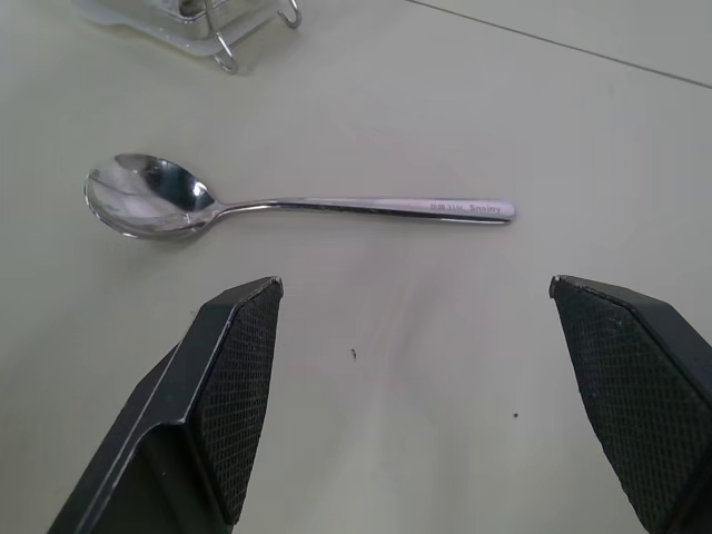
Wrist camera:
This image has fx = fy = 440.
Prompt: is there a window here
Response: no

Prompt: When you look at this picture and think about how far things are from the camera, which would you say is nearer, the spot at (383, 425) or the spot at (644, 337)?
Response: the spot at (644, 337)

Prompt: How far away does the spot at (201, 61) sit from the point where this was shot? Answer in inches.
Response: 10.2 inches

